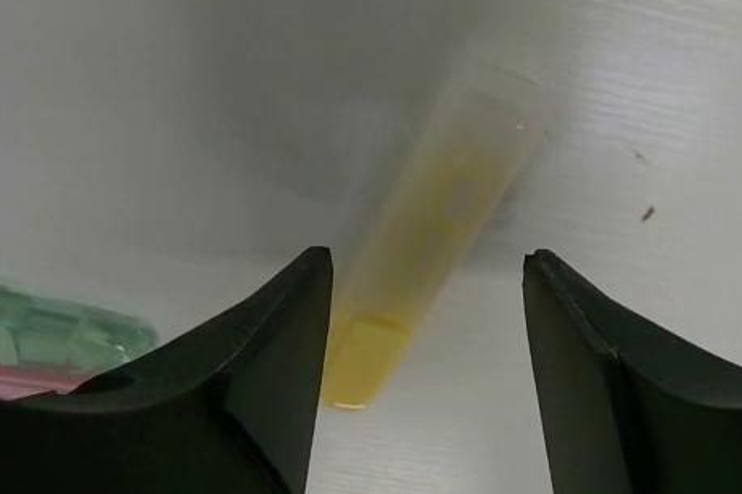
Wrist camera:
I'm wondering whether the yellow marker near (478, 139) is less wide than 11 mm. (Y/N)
N.
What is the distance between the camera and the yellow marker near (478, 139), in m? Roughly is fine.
0.15 m.
